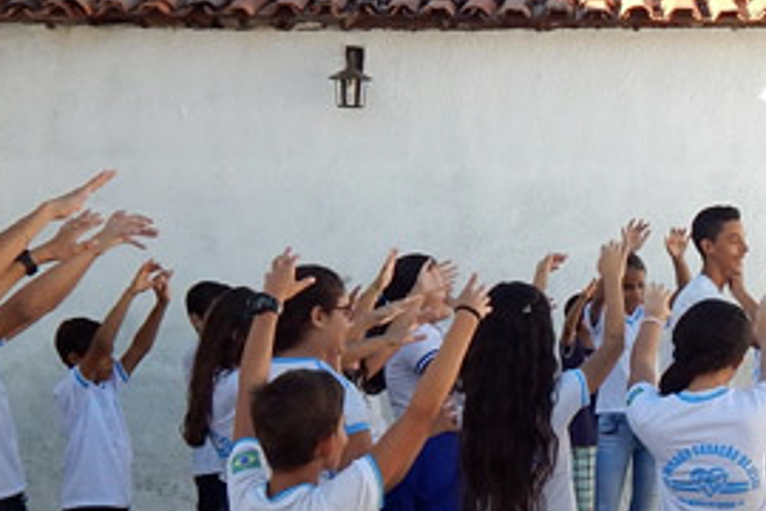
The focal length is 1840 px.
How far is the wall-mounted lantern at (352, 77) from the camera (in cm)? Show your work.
Endpoints: (345, 45), (358, 110)
True size ≈ 38.7 cm
Size in the image = √((358 - 345)² + (110 - 45)²) = 66 px
Distance from the camera = focal length · true size / size in the image = 1840 · 38.7 / 66 = 1078.9 cm
